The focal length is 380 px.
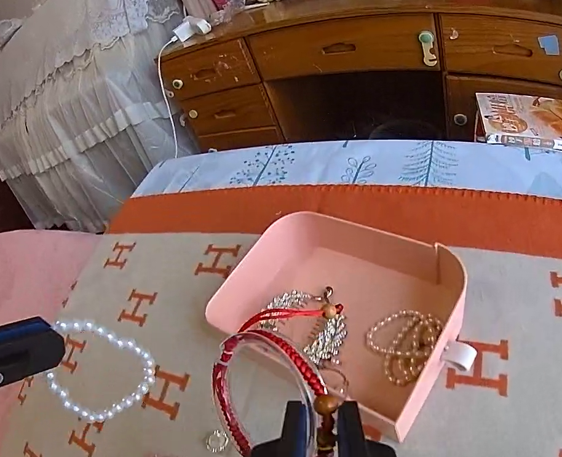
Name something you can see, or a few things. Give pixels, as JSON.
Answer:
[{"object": "red cord bracelet", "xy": [232, 382]}]

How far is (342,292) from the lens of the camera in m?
0.316

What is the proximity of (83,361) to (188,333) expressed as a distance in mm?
152

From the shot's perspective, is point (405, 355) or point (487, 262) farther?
point (487, 262)

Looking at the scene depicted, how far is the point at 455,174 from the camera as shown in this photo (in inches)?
14.87

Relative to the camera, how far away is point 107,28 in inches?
43.65

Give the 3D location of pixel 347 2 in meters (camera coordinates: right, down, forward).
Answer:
(0.152, -0.611, 0.860)

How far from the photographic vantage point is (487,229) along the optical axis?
12.20 inches

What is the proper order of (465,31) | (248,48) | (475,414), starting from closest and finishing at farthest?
1. (475,414)
2. (465,31)
3. (248,48)

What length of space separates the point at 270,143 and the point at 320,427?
3.798 feet

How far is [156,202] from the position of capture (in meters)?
0.541

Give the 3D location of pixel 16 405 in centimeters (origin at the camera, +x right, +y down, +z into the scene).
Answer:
(-36.7, 20.6, 37.3)

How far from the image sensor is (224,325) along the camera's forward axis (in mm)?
307

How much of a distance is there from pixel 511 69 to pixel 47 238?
4.178 feet

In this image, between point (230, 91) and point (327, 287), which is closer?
point (327, 287)

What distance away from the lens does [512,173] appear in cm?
35.2

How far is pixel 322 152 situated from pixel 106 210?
144.0cm

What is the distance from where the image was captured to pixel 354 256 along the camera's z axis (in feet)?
1.106
